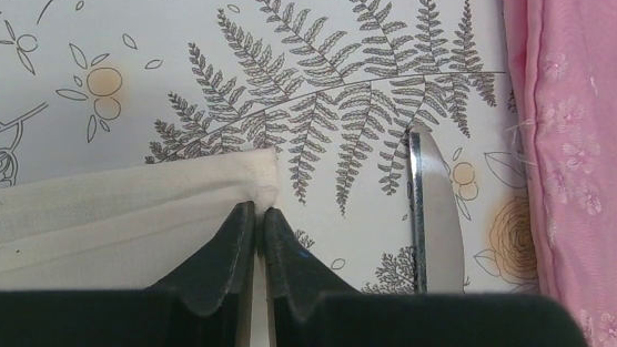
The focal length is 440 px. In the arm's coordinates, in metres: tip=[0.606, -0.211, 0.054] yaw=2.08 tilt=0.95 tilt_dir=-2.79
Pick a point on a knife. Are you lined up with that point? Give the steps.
Knife: pixel (435, 215)
Spot straight below the gripper: (250, 214)
Gap right in the picture ~ 0.081 m
Gap up in the picture ~ -0.002 m
Picture right, in the arm's axes = (cos(yaw), sin(yaw)) = (cos(2.08), sin(2.08)) = (-0.487, 0.873)
Picture up, in the arm's axes = (-sin(yaw), cos(yaw)) = (-0.873, -0.487)
Move = gap right * picture right + gap up * picture up = 0.081 * (-0.487, 0.873) + (-0.002) * (-0.873, -0.487) = (-0.038, 0.072) m
Goal = tip + move = (0.606, -0.211) + (-0.038, 0.072) = (0.568, -0.139) m
Length of the move = sqrt((-0.038)**2 + 0.072**2) = 0.081 m
Lined up (within 0.02 m)? 0.081 >= 0.02, so no
